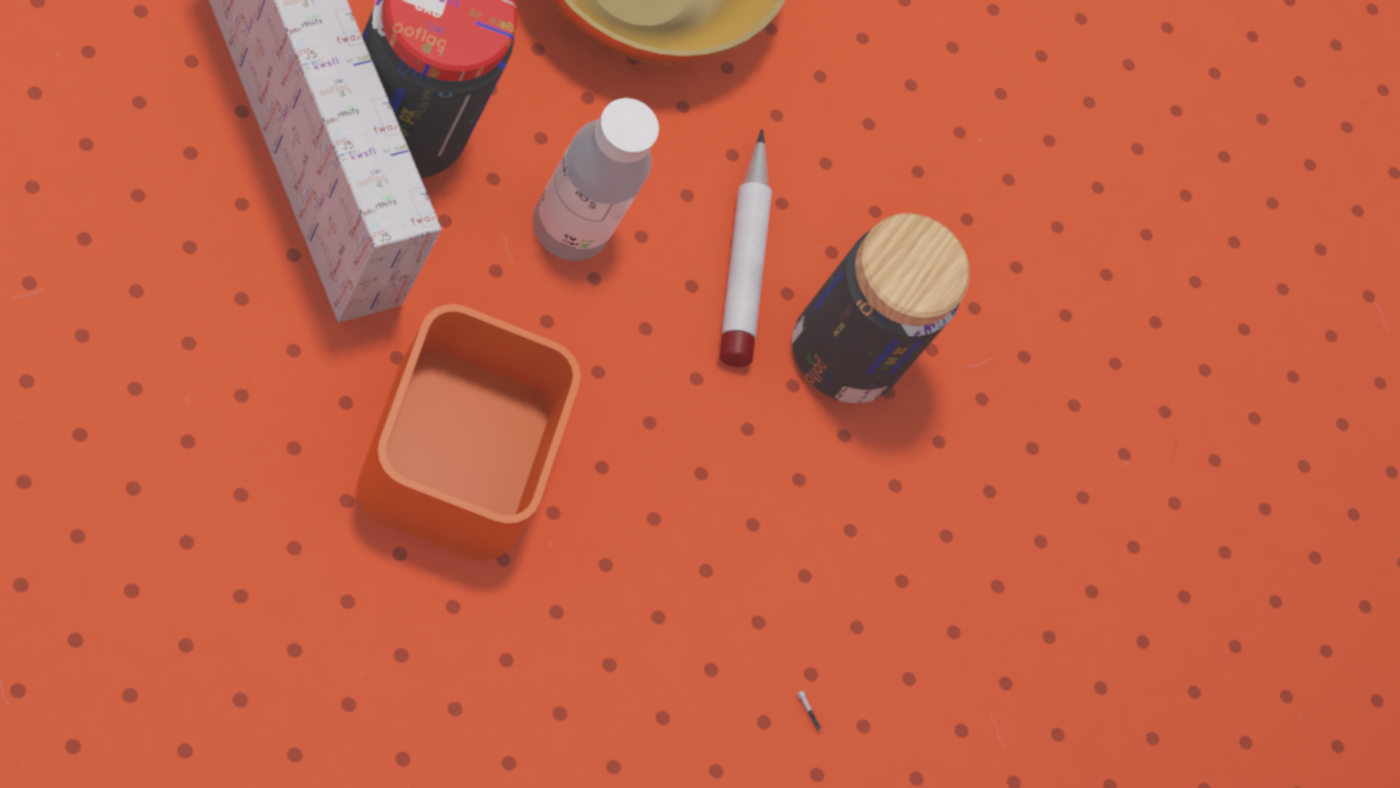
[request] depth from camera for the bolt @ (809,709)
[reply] 1.82 metres from the camera.
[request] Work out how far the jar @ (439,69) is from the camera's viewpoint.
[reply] Somewhere near 1.76 metres.
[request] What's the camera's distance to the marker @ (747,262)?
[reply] Looks like 1.89 metres.
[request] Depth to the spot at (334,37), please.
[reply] The spot at (334,37) sits about 1.78 metres away.
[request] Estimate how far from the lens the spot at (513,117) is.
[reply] The spot at (513,117) sits about 1.90 metres away.
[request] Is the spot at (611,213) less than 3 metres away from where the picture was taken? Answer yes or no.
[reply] Yes
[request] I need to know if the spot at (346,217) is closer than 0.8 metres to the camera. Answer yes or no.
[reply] No
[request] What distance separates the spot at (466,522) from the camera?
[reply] Roughly 1.76 metres.
